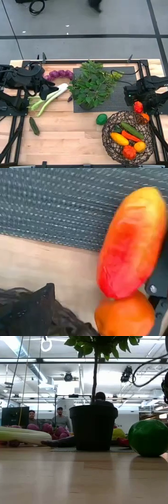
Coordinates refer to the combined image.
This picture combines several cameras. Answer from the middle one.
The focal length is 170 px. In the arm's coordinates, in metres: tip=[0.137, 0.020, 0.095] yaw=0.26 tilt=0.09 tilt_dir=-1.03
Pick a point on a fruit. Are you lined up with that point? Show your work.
Fruit: pixel (133, 242)
Where the gripper would land: (107, 252)
Offset right in the image ≈ 0.024 m
Offset up in the image ≈ 0.012 m
Image right, in the arm's axes = (cos(yaw), sin(yaw)) = (cos(0.26), sin(0.26)) = (0.966, 0.257)
Image up, in the arm's axes = (-sin(yaw), cos(yaw)) = (-0.257, 0.966)
Move = offset right * image right + offset up * image up = 0.024 * (0.966, 0.257) + 0.012 * (-0.257, 0.966) = (0.020, 0.018) m
Goal = tip + move = (0.137, 0.020) + (0.020, 0.018) = (0.157, 0.038) m
Distance to move = sqrt(0.020^2 + 0.018^2) = 0.027 m
Lined up (within 0.02 m)? 0.027 >= 0.02, so no
